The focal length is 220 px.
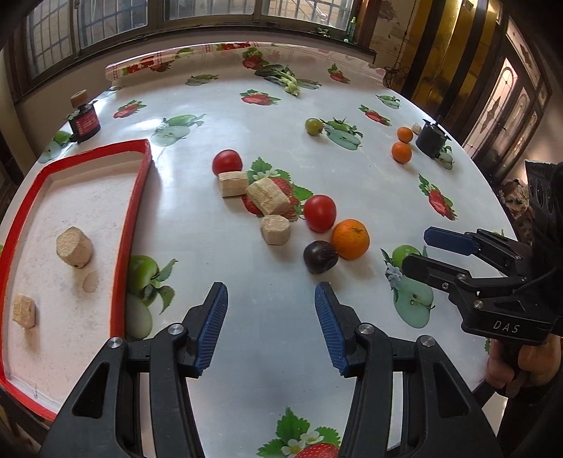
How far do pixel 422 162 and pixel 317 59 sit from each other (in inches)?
17.97

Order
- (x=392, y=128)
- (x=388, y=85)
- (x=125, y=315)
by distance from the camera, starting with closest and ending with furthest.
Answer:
1. (x=125, y=315)
2. (x=392, y=128)
3. (x=388, y=85)

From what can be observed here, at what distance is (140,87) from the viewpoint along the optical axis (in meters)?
0.392

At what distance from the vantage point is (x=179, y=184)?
0.711ft

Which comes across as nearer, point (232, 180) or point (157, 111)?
point (232, 180)

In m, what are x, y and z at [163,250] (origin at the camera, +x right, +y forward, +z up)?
(-0.093, 0.173, -0.017)

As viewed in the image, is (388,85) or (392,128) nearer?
(392,128)

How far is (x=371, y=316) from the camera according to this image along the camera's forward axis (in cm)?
16.1

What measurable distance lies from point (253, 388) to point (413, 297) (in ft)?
0.553

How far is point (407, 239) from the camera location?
0.214 meters

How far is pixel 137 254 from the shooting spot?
0.166 metres

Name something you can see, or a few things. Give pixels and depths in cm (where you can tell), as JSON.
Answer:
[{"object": "black cup", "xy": [431, 140], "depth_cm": 32.2}, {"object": "red tomato", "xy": [319, 213], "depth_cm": 18.6}, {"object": "dark jar", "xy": [83, 120]}, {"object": "green fruit", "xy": [313, 126], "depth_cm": 28.5}, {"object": "red-rimmed tray", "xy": [138, 187], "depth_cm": 17.9}, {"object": "dark plum", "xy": [320, 256], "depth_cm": 16.4}]

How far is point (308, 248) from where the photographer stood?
17.1cm

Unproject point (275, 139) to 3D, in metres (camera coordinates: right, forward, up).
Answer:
(0.007, 0.281, 0.127)

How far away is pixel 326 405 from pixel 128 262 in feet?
0.647

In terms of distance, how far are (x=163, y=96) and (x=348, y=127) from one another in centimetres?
38.2

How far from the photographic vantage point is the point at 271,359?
136 mm

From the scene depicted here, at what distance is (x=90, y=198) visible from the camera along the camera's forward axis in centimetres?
18.9
